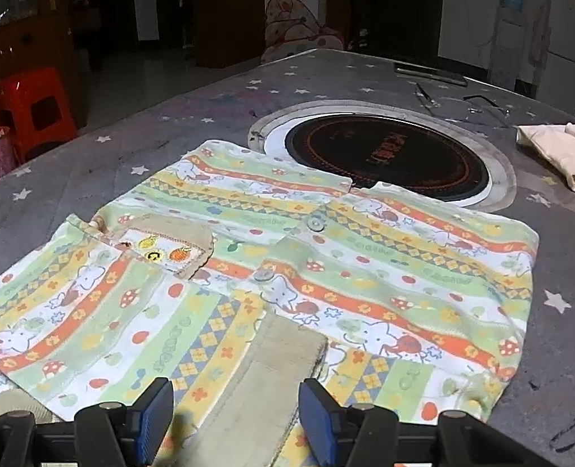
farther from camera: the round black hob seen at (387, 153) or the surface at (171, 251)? Farther: the round black hob seen at (387, 153)
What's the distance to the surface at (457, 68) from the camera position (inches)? 166.9 in, roughly.
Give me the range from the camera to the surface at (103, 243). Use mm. Roughly 253 mm.
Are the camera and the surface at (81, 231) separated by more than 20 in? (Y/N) N.
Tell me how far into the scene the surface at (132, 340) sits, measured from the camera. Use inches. About 7.6 in.
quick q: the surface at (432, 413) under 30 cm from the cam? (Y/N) Y.
